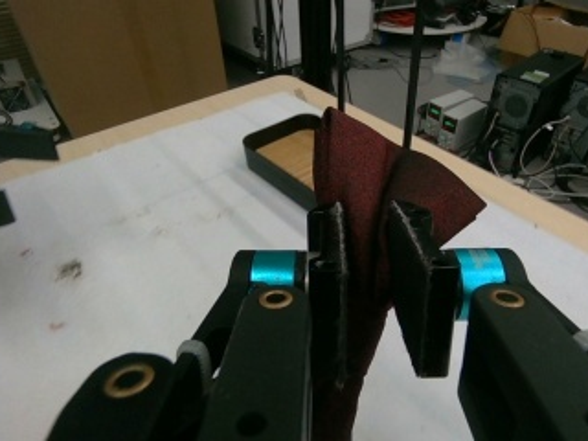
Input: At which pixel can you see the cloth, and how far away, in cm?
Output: (368,173), 11.9 cm
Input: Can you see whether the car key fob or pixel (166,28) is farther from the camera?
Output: not found
